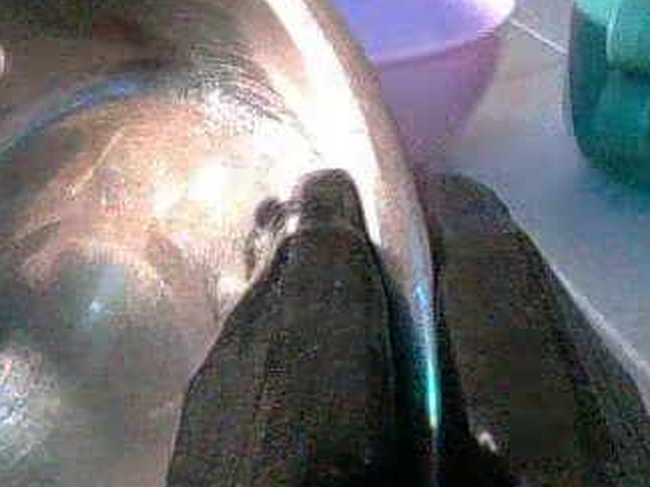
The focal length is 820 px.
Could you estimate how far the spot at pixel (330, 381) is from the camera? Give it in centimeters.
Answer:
Estimated at 6.2 centimeters.
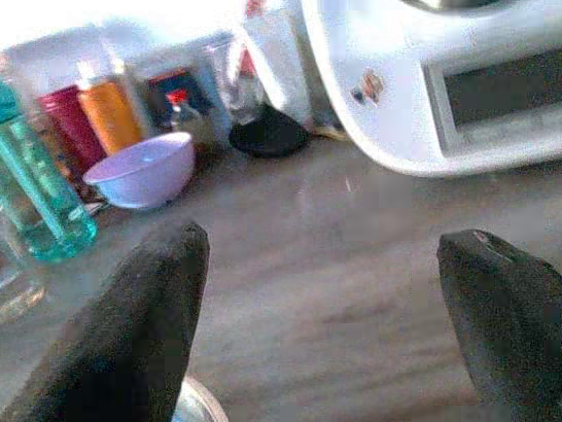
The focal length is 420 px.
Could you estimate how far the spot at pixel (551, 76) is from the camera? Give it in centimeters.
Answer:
Estimated at 29.0 centimeters.
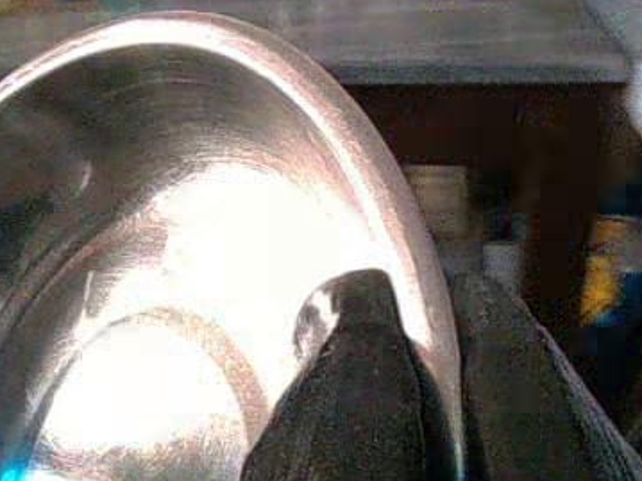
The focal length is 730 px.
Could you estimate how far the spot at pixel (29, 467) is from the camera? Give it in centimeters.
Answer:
Estimated at 16.7 centimeters.
